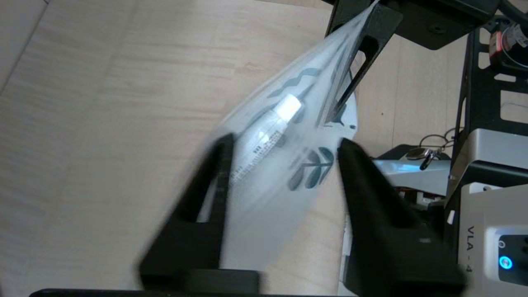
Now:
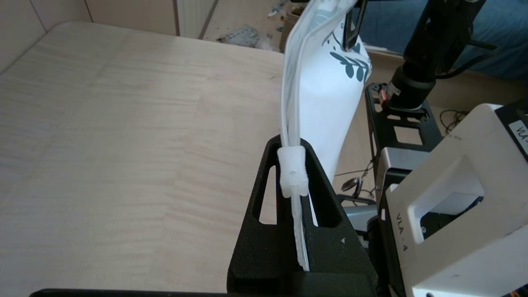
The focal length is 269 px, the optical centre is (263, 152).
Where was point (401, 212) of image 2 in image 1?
[476, 227]
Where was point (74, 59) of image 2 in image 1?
[80, 48]
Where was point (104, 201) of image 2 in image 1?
[122, 256]
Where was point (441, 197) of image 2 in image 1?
out of view
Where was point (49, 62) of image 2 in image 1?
[54, 55]
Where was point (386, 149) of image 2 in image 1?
[478, 132]
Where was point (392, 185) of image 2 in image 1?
[473, 184]
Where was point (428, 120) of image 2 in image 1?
out of view
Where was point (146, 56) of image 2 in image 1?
[161, 35]
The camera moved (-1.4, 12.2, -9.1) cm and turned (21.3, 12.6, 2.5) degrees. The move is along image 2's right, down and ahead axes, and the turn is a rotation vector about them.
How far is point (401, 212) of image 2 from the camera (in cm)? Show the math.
Match in image 1: (476, 227)
Lens distortion: small
Corrected for the turn = (476, 227) rotated by (-21.3, -12.6, -2.5) degrees = (424, 322)
Shift in y = 322 - 212 = 110 px
Pixels from centre = 322 - 152 = 170 px
Depth = (focal length · move down - pixels from centre · move ahead) / shift = (269 · 12.2 - 170 · (-9.1)) / 110 = (3281.8 - (-1547)) / 110 = 4828.8 / 110 = 43.9 cm
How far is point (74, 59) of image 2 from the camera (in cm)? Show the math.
Match in image 1: (80, 48)
Lens distortion: small
Corrected for the turn = (80, 48) rotated by (-21.3, -12.6, -2.5) degrees = (-8, 154)
Shift in y = 154 - 59 = 95 px
Pixels from centre = 154 - 152 = 2 px
Depth = (focal length · move down - pixels from centre · move ahead) / shift = (269 · 12.2 - 2 · (-9.1)) / 95 = (3281.8 - (-18.2)) / 95 = 3300 / 95 = 34.7 cm
